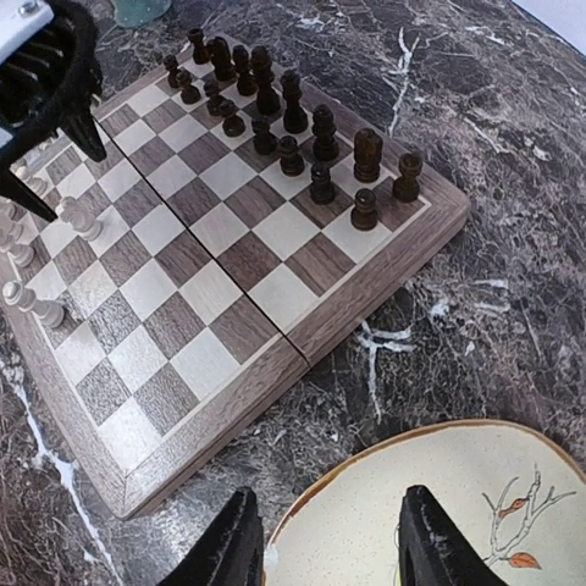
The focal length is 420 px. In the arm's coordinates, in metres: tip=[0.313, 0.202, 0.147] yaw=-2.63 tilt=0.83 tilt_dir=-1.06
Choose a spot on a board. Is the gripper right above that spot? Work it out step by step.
Board: at (220, 283)
Where the gripper would land: (333, 481)
Error right in the image ≈ -0.065 m
Error up in the image ≈ 0.107 m
Image right, in the arm's axes = (cos(yaw), sin(yaw)) = (cos(-2.63), sin(-2.63)) = (-0.872, -0.490)
Image up, in the arm's axes = (-sin(yaw), cos(yaw)) = (0.490, -0.872)
Move = error right · image right + error up · image up = -0.065 · (-0.872, -0.490) + 0.107 · (0.490, -0.872) = (0.109, -0.061) m
Goal = tip + move = (0.313, 0.202) + (0.109, -0.061) = (0.422, 0.141) m
Length of the move = √(0.109² + (-0.061)²) = 0.125 m
Lined up (within 0.02 m)? 0.125 ≥ 0.02, so no
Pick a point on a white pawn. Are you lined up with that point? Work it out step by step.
White pawn: at (21, 298)
Where the gripper would land: (333, 481)
Error right in the image ≈ -0.176 m
Error up in the image ≈ 0.084 m
Image right, in the arm's axes = (cos(yaw), sin(yaw)) = (cos(-2.63), sin(-2.63)) = (-0.872, -0.490)
Image up, in the arm's axes = (-sin(yaw), cos(yaw)) = (0.490, -0.872)
Move = error right · image right + error up · image up = -0.176 · (-0.872, -0.490) + 0.084 · (0.490, -0.872) = (0.195, 0.013) m
Goal = tip + move = (0.313, 0.202) + (0.195, 0.013) = (0.508, 0.215) m
Length of the move = √(0.195² + 0.013²) = 0.195 m
Lined up (within 0.02 m)? 0.195 ≥ 0.02, so no
